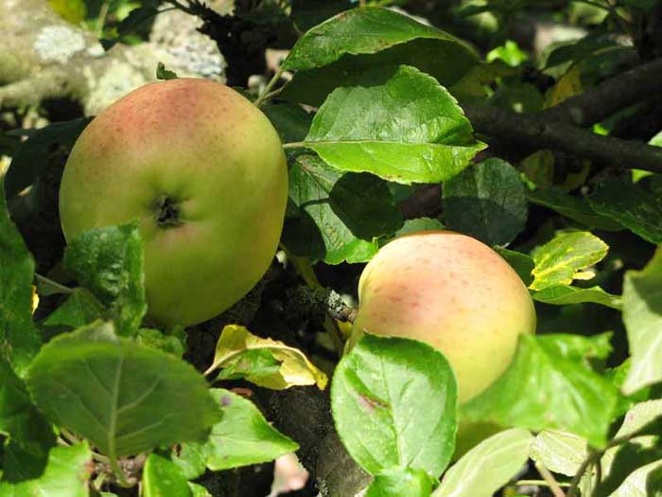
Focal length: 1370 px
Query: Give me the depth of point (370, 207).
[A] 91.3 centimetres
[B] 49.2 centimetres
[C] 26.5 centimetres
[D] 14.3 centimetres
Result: B
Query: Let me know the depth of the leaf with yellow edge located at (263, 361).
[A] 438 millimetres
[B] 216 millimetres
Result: A
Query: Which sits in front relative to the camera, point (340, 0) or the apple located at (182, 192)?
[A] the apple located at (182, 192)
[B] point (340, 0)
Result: A
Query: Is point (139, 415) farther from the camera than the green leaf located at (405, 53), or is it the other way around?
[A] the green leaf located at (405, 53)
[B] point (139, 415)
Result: A
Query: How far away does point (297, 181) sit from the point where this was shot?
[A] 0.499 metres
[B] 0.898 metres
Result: A
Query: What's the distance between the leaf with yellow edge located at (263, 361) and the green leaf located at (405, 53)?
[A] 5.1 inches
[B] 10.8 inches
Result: A
